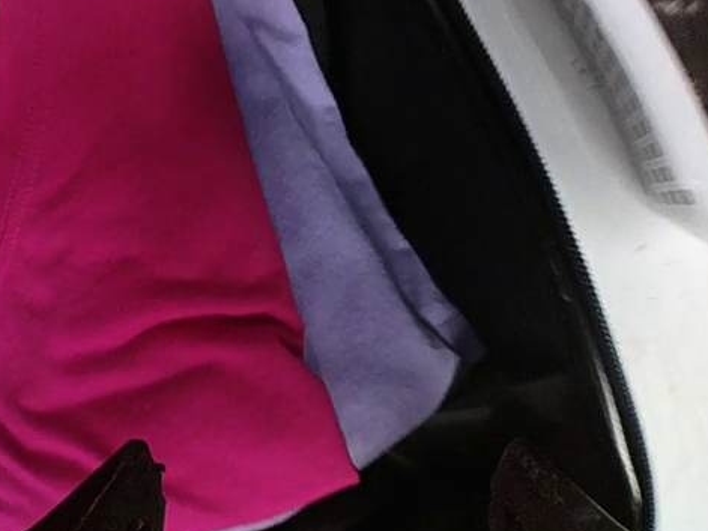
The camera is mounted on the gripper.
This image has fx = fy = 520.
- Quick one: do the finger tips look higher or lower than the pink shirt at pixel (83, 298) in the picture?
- The finger tips are lower in the picture.
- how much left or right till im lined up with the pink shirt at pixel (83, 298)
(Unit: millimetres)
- Lining my fingers up with the pink shirt at pixel (83, 298) takes a sideways move of 77 mm to the left.
